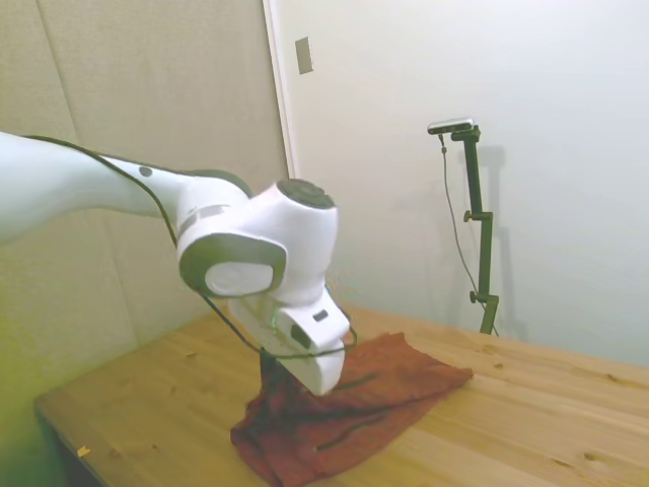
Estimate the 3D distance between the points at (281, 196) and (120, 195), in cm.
18.6
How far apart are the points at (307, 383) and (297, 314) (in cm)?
10.6
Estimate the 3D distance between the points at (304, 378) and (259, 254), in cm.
20.6
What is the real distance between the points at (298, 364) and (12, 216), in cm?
34.6
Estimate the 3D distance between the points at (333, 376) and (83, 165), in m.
0.369
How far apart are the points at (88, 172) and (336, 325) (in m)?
0.320
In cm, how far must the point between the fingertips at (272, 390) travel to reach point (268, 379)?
3.2
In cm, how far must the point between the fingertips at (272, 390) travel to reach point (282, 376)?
5.4
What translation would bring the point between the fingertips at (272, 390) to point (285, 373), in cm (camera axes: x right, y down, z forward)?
2.4, -3.7, -3.7
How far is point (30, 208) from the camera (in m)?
0.340
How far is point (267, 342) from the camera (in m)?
0.555
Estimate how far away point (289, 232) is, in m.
0.421
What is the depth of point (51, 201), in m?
0.366
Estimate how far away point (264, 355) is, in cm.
58.5
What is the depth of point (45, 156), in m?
0.355
